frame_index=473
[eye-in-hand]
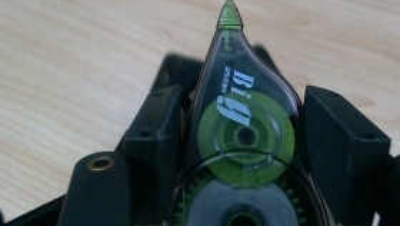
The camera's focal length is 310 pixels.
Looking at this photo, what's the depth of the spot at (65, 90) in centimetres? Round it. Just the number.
25
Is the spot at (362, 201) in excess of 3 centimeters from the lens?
yes
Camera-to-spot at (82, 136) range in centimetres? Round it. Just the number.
23
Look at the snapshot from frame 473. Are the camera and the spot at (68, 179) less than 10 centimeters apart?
no
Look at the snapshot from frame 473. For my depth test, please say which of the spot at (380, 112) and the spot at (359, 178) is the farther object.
spot at (380, 112)
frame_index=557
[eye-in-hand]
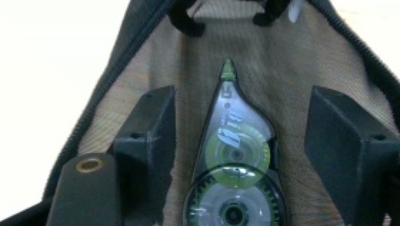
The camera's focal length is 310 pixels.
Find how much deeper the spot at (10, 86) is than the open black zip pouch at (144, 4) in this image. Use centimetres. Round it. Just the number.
7
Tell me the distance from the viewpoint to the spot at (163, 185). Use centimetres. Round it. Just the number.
9
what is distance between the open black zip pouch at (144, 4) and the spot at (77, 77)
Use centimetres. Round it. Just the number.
9
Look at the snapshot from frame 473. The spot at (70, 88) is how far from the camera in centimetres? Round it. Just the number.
26
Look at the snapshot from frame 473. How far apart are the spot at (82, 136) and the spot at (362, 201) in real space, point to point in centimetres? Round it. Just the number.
20
